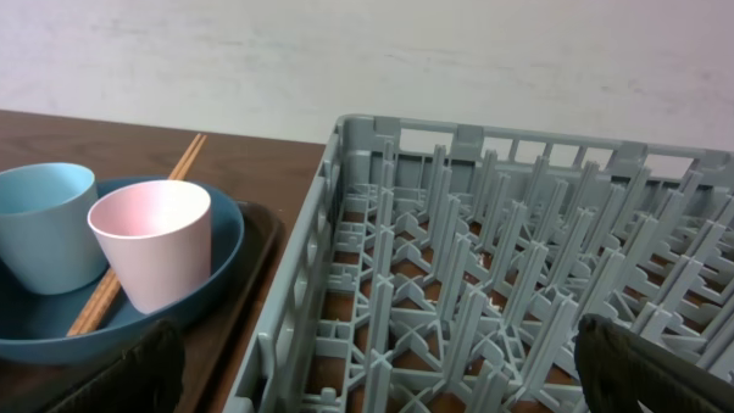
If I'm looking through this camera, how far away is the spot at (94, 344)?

23.1 centimeters

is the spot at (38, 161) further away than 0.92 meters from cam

nope

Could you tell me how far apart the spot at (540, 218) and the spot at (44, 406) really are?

40.9 centimeters

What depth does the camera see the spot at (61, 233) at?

27.5 centimeters

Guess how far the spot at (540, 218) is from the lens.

40.2 centimeters

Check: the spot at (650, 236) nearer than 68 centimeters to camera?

yep

